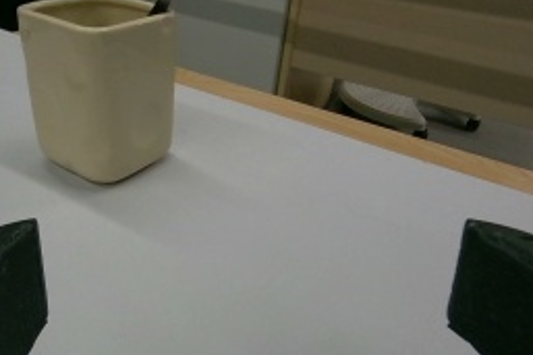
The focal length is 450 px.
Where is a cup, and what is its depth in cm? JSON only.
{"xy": [98, 48], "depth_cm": 25.3}
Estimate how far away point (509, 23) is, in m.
1.114
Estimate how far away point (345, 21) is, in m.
1.337
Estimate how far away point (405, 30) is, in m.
1.256
